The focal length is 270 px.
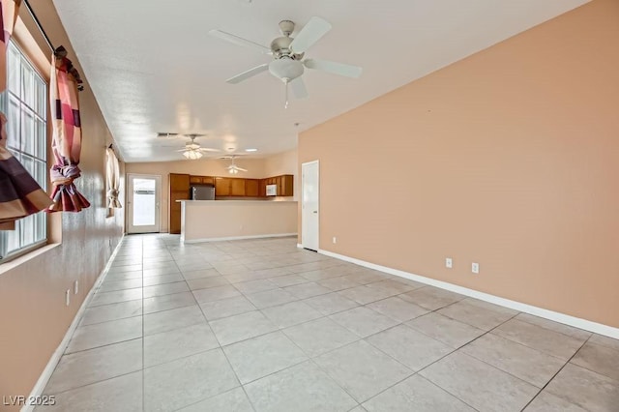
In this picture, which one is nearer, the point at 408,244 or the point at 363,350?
the point at 363,350

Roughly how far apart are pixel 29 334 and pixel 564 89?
170 inches

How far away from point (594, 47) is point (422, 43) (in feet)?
4.57

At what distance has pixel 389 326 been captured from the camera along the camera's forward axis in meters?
2.38

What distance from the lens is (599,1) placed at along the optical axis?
2.26 metres

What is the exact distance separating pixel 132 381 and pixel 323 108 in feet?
14.2

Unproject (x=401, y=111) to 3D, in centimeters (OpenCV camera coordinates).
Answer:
(134, -137, 390)

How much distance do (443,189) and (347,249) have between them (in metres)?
2.10

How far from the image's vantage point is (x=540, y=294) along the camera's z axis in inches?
103

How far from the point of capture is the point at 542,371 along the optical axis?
1.77 metres

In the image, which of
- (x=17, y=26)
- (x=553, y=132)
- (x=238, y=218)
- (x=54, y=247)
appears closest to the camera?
(x=17, y=26)

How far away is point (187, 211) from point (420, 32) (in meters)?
6.37

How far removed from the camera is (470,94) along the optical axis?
10.2 feet

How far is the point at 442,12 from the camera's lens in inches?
91.6

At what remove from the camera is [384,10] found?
2279 millimetres

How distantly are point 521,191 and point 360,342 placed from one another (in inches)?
87.3

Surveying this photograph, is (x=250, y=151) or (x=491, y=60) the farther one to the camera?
(x=250, y=151)

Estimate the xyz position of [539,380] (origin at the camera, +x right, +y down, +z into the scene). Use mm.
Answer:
(1436, 1091, 1684)

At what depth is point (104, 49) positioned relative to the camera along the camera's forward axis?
2709mm

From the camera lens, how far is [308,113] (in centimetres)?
491

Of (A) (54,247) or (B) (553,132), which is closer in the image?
(A) (54,247)

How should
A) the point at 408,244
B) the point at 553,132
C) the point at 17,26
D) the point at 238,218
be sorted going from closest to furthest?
the point at 17,26 → the point at 553,132 → the point at 408,244 → the point at 238,218

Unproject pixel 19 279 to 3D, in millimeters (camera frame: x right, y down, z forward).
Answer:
(-1489, 375, 1385)
